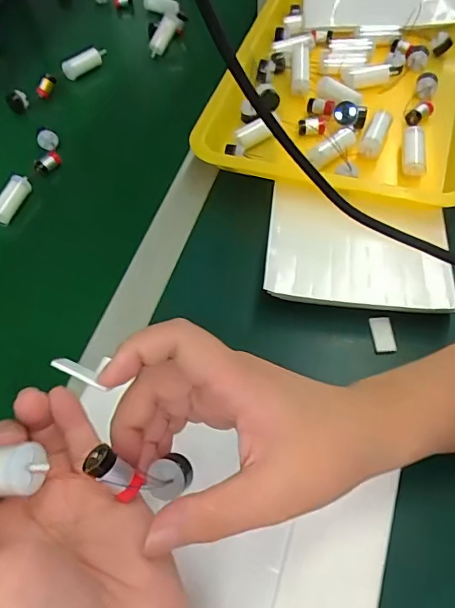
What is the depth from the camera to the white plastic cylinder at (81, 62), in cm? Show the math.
Opposite edges: (63, 74), (105, 49)
True size parallel to the image plane ≈ 6.2 cm
Size in pixels = √((105 - 63)² + (74 - 49)²) = 49 px
Focal length ≈ 480 px
Distance = focal length × true size / size in pixels = 480 × 6.2 / 49 = 60.7 cm
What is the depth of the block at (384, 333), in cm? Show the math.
Opposite edges: (378, 317), (386, 353)
True size parallel to the image plane ≈ 3.0 cm
Size in pixels = √((386 - 378)² + (353 - 317)²) = 37 px
Distance = focal length × true size / size in pixels = 480 × 3.0 / 37 = 38.9 cm
